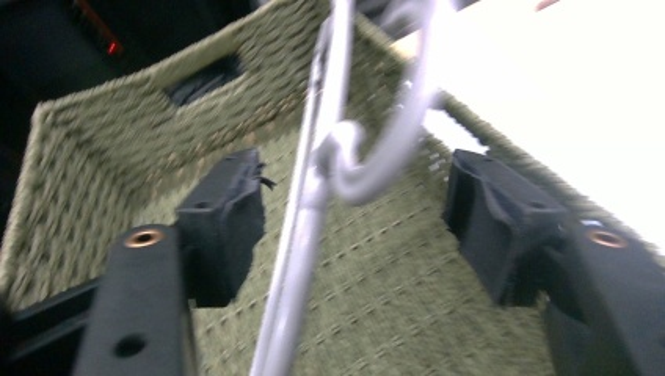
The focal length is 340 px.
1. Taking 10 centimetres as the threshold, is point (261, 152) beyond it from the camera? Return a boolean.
True
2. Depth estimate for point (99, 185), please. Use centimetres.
30.1 centimetres.
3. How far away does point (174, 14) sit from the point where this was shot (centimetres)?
137.4 centimetres.
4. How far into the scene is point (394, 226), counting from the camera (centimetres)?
26.4 centimetres.
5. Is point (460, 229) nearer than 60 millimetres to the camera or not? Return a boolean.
False
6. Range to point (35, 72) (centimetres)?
131.6 centimetres.
